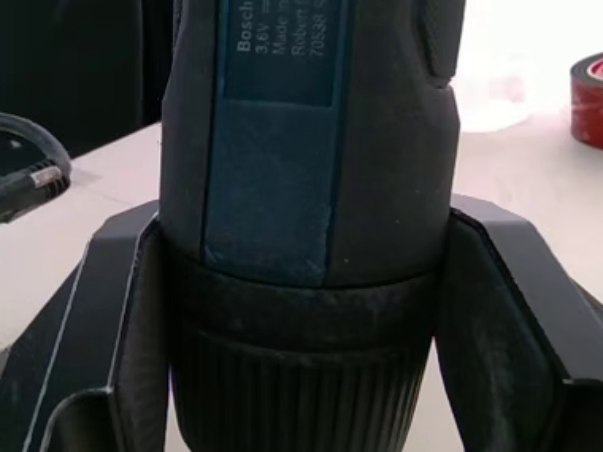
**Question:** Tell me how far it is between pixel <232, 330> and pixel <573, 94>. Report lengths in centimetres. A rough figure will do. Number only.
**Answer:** 49

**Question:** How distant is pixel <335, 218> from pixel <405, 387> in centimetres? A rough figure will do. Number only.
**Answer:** 3

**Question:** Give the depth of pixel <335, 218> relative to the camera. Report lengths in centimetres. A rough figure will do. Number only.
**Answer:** 7

